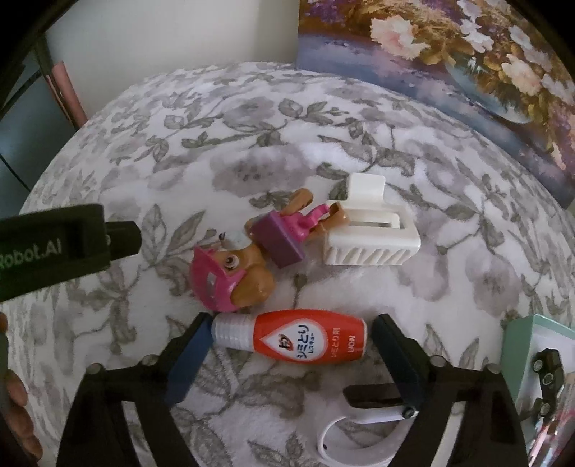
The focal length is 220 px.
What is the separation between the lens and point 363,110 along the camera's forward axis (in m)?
0.204

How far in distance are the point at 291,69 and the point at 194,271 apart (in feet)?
1.179

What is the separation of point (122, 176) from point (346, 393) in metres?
0.269

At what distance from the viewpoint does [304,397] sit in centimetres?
9.9

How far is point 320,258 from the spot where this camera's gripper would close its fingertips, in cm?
3.7

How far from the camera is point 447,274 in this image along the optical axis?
12.3 cm

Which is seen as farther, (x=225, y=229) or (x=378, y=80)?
(x=378, y=80)

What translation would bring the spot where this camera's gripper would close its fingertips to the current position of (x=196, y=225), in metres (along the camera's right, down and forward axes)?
(-0.067, -0.056, 0.015)

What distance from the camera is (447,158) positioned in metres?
0.172

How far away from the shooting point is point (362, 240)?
0.104m

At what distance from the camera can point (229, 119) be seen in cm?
20.0

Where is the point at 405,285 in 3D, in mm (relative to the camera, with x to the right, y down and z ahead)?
(70, 20, 123)

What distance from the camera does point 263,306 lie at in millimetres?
120

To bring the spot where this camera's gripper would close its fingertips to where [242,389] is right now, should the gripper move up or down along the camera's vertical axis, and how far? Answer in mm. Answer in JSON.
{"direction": "down", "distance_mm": 37}

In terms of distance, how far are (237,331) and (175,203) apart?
0.110 meters

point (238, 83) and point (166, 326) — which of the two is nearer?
point (166, 326)

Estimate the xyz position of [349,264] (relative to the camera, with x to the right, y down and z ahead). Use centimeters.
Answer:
(3.4, 0.7, 12.7)

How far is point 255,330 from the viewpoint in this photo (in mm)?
98

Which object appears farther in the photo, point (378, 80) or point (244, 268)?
point (378, 80)

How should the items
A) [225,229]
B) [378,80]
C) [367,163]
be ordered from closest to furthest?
[225,229], [367,163], [378,80]

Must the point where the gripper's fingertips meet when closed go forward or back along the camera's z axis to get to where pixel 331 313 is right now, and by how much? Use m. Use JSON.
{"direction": "back", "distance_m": 0.028}

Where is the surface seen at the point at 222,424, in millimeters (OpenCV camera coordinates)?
(-38, 95, 91)

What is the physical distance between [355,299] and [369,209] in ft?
0.170

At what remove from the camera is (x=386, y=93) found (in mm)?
231

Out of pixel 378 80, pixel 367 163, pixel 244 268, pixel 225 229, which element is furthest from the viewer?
pixel 378 80

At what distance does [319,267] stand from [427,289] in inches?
2.83

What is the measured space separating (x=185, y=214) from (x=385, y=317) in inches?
5.79
